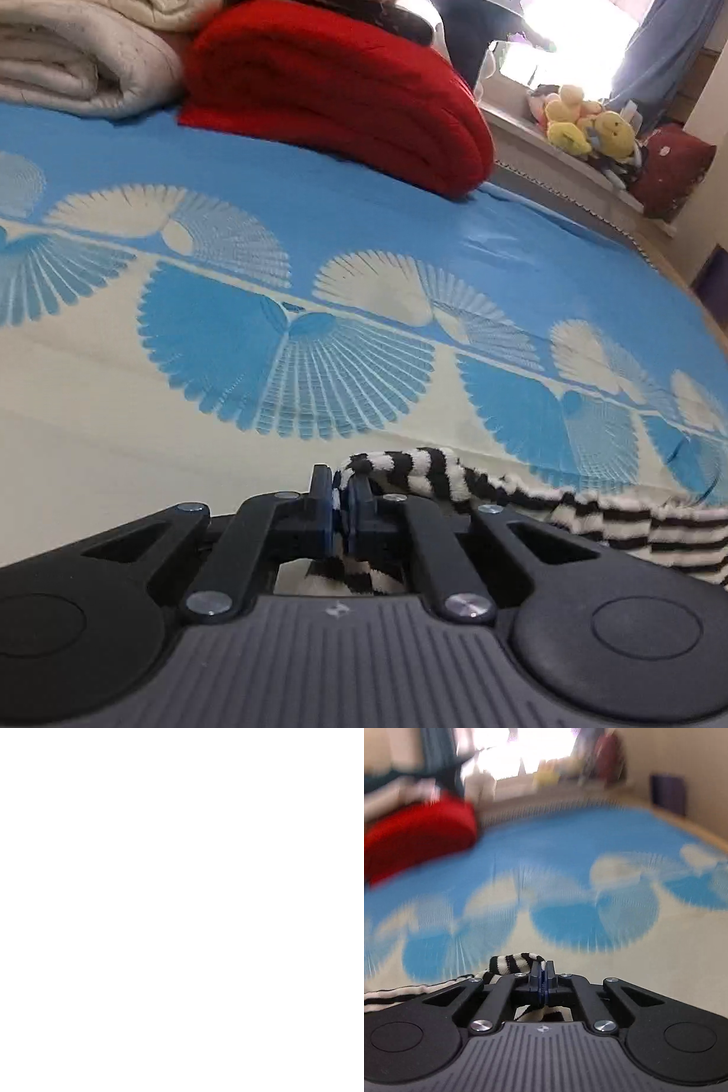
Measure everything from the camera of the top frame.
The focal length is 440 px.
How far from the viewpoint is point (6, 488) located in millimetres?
188

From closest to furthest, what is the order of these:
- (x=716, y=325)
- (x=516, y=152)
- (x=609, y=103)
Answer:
1. (x=716, y=325)
2. (x=516, y=152)
3. (x=609, y=103)

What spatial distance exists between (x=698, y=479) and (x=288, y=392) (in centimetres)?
54.7

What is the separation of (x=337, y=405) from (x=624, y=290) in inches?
31.60

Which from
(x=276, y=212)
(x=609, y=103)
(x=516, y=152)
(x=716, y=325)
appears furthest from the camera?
(x=609, y=103)

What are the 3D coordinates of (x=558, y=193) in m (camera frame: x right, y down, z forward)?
(0.634, -0.550, 1.256)

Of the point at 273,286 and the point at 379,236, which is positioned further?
the point at 379,236

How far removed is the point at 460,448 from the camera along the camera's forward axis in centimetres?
35.3

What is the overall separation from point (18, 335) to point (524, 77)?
2.278 meters

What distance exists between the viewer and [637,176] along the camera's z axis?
130.4 centimetres

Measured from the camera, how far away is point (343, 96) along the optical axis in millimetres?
634

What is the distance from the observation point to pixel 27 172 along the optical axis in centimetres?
40.0

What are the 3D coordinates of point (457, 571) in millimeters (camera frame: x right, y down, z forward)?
(17, 36, 71)

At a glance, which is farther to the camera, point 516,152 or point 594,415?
point 516,152

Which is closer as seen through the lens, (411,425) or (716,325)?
(411,425)

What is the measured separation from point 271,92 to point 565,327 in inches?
23.34

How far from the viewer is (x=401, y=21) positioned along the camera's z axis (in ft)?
2.065

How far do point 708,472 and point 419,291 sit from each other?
50.0 cm

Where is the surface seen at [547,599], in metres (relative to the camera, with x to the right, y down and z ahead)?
(0.030, 0.037, 0.059)

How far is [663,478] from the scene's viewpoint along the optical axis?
42.9cm

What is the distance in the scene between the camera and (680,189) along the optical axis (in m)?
1.185

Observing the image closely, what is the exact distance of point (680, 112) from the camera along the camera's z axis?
129.0 cm

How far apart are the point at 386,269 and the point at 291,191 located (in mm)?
188
